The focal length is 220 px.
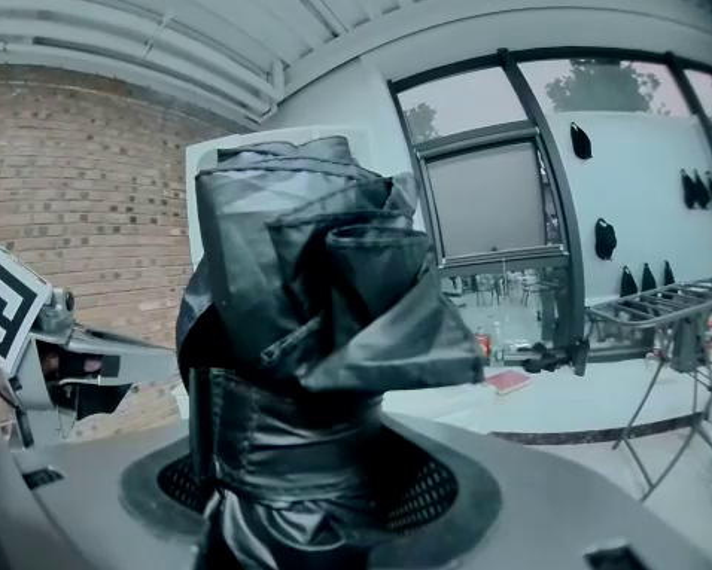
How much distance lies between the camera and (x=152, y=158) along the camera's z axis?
900 millimetres

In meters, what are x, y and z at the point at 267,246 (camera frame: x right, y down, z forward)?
(-0.026, -0.012, 0.065)

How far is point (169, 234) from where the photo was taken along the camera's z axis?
991 millimetres

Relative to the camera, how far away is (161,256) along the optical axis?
0.942 meters

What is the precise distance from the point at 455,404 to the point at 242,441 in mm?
621

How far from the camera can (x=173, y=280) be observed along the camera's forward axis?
0.993 meters

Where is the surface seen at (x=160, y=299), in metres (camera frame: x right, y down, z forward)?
(-1.020, 0.058, 0.909)

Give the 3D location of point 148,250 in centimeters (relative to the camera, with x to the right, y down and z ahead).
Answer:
(-106.8, -21.1, 87.5)

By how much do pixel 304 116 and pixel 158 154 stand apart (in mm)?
1070

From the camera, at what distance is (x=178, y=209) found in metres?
1.050

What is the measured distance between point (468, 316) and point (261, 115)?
222.6 cm

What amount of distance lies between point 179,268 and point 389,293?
4.565 ft

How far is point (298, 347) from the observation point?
0.063 m

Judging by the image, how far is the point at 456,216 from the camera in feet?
5.013

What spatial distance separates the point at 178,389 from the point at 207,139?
1648 mm

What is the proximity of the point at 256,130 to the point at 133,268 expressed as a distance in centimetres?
158.8

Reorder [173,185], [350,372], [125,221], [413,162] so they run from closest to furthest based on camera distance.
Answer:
[350,372]
[125,221]
[173,185]
[413,162]

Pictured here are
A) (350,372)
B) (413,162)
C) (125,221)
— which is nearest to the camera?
(350,372)

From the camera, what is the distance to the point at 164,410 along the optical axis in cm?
80.9

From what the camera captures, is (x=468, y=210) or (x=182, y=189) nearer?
(x=182, y=189)

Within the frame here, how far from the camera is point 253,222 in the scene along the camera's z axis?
0.064 meters

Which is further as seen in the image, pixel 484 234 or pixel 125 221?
pixel 484 234
